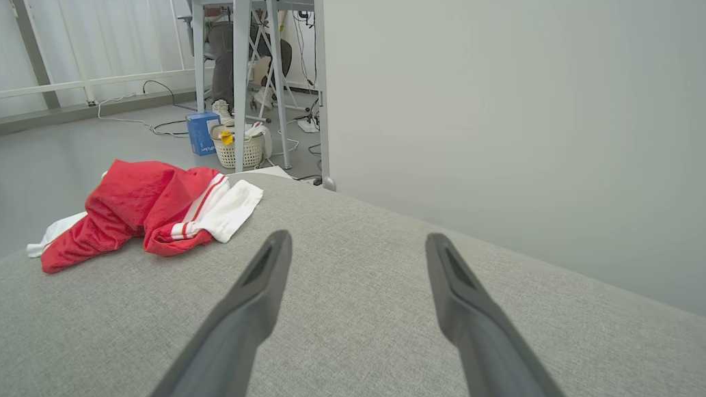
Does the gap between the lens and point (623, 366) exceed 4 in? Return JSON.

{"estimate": true}

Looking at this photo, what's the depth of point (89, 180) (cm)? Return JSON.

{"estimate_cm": 136.6}

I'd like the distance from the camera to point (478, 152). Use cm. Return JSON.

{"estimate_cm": 54.7}

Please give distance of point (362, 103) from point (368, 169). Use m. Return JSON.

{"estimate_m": 0.135}

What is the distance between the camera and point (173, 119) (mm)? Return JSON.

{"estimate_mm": 2222}

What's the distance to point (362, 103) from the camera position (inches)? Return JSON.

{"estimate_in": 26.2}

